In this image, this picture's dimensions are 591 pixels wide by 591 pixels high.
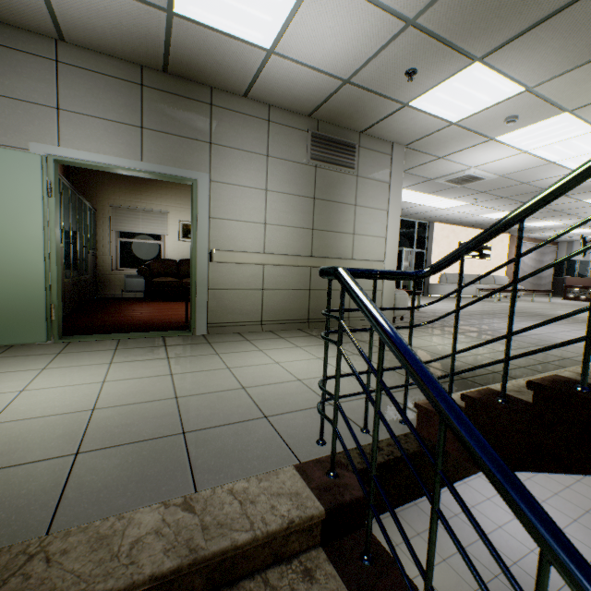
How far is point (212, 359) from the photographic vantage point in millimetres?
3047

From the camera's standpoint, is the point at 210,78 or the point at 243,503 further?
the point at 210,78

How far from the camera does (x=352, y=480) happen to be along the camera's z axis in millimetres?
1366

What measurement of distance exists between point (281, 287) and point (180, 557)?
3777 mm

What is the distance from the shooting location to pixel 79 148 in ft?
11.0

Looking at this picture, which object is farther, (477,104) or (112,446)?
(477,104)

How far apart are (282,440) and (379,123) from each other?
4781 millimetres

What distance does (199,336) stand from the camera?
4012 mm

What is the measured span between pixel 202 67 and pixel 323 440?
164 inches

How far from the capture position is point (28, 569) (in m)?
0.92

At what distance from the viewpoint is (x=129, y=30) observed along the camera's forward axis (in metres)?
2.98

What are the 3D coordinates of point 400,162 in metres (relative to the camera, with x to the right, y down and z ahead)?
(1.91, -2.42, 5.39)

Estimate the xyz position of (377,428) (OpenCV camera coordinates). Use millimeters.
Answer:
(310, 503, 1121)

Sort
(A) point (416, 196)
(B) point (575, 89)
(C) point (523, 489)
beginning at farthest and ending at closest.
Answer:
1. (A) point (416, 196)
2. (B) point (575, 89)
3. (C) point (523, 489)

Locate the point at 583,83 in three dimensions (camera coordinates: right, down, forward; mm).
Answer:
(3392, -2499, 3484)

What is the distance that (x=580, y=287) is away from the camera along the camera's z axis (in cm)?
1438

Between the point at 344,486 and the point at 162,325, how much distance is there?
4.04 m

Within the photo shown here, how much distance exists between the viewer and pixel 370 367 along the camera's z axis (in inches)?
45.1

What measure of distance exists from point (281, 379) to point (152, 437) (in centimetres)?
116

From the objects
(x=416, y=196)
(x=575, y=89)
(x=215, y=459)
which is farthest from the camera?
(x=416, y=196)

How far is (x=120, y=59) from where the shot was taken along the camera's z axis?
3.43 m

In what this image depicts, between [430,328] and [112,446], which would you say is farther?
[430,328]

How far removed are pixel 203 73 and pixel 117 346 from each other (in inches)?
135
